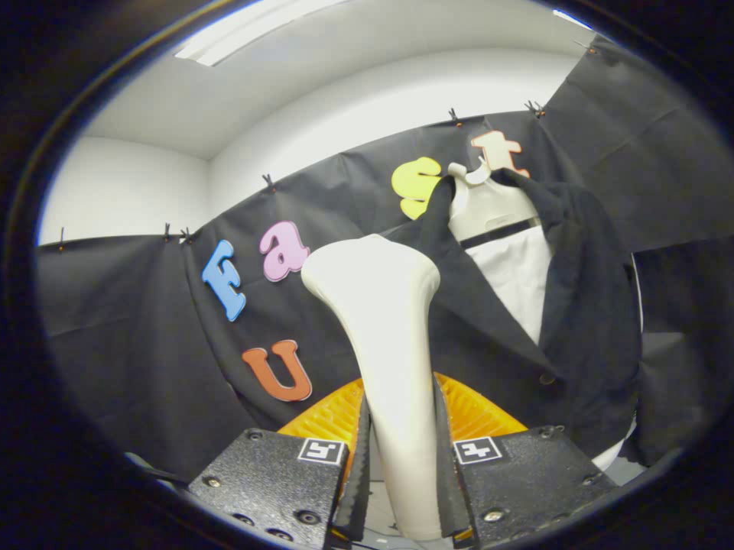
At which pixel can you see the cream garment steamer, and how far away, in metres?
(387, 335), 0.119 metres

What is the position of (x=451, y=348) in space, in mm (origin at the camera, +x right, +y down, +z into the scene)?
(97, 100, 265)

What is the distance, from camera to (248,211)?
0.855 metres

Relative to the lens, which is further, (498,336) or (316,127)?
(316,127)

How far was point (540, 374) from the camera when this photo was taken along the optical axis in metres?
0.217

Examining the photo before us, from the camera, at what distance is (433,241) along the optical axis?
290mm

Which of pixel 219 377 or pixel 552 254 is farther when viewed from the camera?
pixel 219 377

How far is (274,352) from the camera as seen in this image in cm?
85.0

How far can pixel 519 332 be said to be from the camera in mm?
219

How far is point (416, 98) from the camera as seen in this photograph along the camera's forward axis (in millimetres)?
750

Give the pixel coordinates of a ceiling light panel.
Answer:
(245,30)

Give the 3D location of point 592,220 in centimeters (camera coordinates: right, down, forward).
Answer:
(31.6, -9.4, 23.2)

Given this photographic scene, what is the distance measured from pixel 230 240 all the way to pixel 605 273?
1.105 m

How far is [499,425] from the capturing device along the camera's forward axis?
68 millimetres

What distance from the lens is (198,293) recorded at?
0.906 metres

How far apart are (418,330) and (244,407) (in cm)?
116.9

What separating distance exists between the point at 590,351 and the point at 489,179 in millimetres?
318

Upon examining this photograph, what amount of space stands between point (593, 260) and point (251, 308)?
38.90 inches

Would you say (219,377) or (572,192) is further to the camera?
(219,377)
